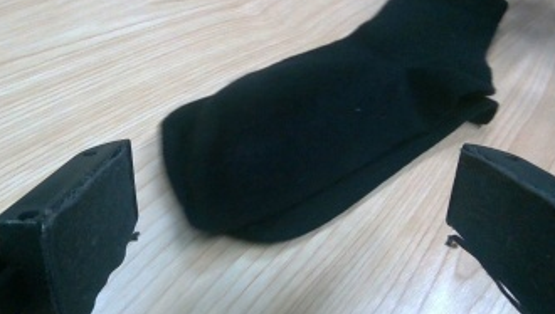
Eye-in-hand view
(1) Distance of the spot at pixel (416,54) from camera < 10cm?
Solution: No.
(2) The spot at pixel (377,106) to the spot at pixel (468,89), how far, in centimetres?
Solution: 5.4cm.
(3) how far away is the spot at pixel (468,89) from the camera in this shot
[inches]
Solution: 8.0in.
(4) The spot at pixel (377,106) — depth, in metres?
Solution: 0.194m.
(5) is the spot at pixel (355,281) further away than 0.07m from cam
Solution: Yes.
